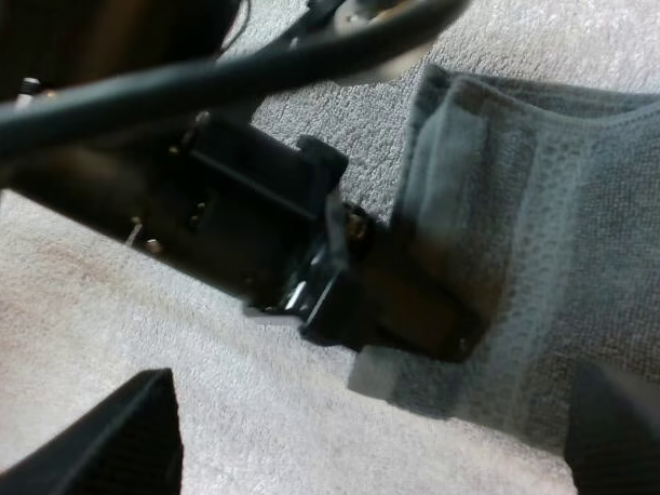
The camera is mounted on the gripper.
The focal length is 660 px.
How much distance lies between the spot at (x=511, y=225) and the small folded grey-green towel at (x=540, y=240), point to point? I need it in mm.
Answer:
Around 15 millimeters
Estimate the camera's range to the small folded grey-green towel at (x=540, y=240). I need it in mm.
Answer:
Around 302 millimeters
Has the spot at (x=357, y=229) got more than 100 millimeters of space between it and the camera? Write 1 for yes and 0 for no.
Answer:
1
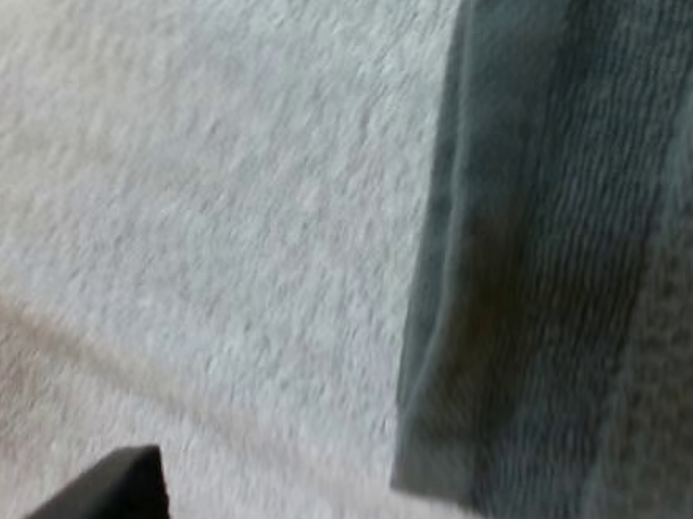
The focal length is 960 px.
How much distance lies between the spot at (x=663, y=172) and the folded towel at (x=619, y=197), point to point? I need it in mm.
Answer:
Around 11 millimeters
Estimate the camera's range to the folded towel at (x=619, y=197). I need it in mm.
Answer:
Around 205 millimeters
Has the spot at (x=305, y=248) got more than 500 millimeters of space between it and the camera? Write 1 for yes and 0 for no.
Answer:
0
